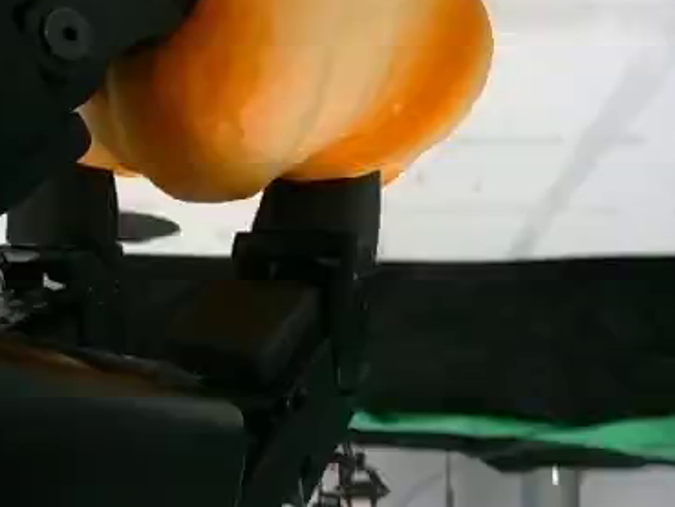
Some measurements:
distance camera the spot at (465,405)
Approximately 760 mm.

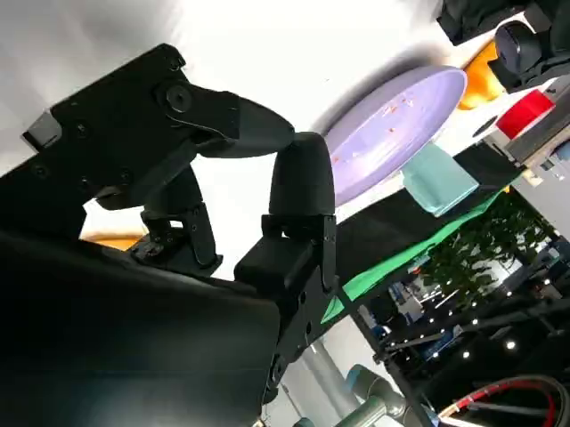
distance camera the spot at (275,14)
Approximately 168 mm.

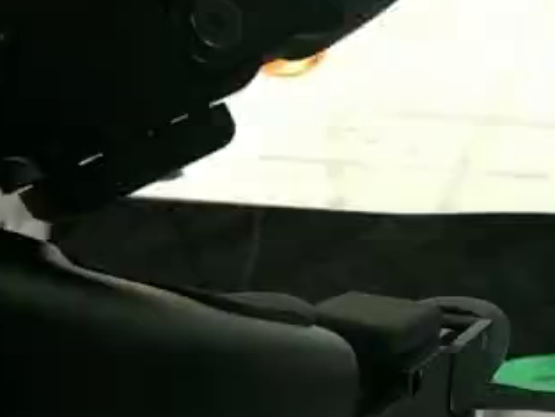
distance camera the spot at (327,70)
Approximately 343 mm.

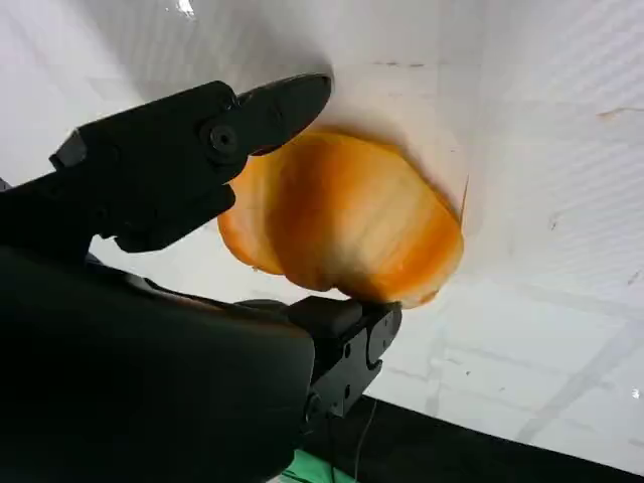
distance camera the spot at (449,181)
Approximately 151 mm.

